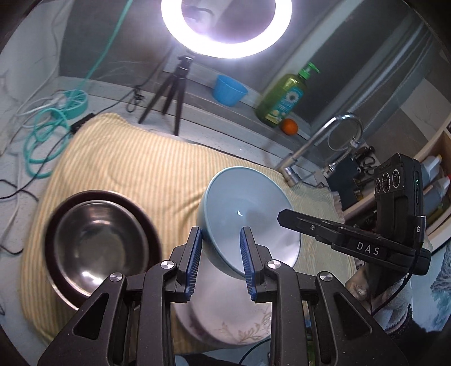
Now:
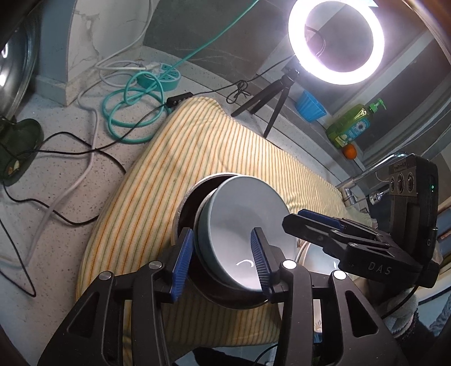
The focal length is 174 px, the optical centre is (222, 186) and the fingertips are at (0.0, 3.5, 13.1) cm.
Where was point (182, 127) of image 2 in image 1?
[75, 152]
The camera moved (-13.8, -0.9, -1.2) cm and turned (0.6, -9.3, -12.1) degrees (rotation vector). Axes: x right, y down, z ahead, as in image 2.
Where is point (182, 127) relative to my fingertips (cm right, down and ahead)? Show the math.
Same point in image 1: (75, 152)
Lens distortion: too large to triangulate
Estimated depth ≈ 27.6 cm
Right of the camera ≈ -6.8 cm
Down from the camera ≈ -10.1 cm
Offset = (right, down, depth) − fingertips = (-6.8, -10.1, 27.6) − (0.0, 3.5, 13.1) = (-6.8, -13.6, 14.5) cm
Is that point where the fingertips would close? no
